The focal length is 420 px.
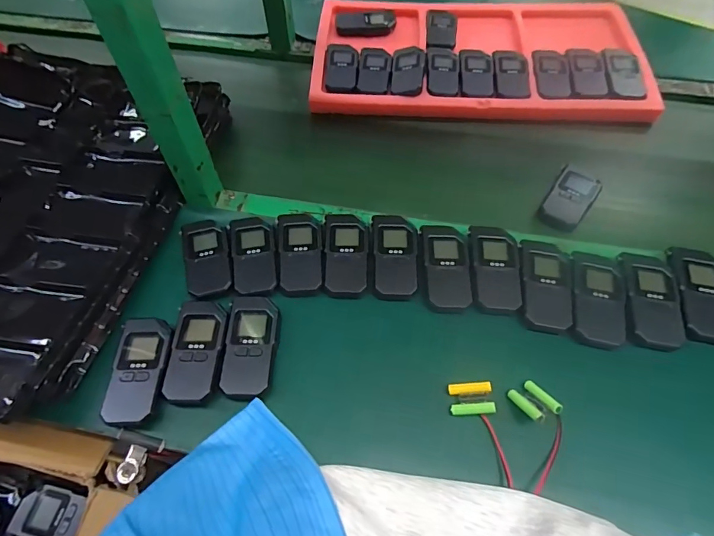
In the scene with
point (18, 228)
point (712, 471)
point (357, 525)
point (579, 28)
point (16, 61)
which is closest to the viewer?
point (357, 525)

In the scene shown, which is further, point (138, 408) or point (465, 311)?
point (465, 311)

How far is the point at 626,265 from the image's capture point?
51.5 cm

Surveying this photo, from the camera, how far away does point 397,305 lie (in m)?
0.501

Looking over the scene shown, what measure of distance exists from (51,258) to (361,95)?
0.514 meters

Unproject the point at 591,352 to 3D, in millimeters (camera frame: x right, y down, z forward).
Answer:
(259, 93, 470)

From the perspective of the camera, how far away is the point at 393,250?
528 mm

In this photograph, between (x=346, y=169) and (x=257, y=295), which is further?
(x=346, y=169)

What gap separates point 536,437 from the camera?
1.417 ft

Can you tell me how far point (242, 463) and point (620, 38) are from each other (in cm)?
91.4

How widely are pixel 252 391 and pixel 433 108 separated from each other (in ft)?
1.739

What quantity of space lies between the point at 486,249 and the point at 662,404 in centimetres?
23.8

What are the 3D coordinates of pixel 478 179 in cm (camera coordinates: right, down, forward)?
(21.6, -16.0, 74.5)

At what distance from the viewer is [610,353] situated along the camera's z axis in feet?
1.533

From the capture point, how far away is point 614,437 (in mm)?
436

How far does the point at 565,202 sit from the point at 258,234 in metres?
0.420

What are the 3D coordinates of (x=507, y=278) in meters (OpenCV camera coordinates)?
(0.182, 0.012, 0.509)

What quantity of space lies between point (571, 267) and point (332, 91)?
0.465 meters

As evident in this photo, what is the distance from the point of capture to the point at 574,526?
0.190 m

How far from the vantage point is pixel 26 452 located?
1.450 ft

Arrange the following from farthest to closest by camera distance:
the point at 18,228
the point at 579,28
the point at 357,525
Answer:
the point at 579,28 → the point at 18,228 → the point at 357,525

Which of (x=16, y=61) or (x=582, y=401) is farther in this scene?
(x=16, y=61)

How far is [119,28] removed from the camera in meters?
0.364
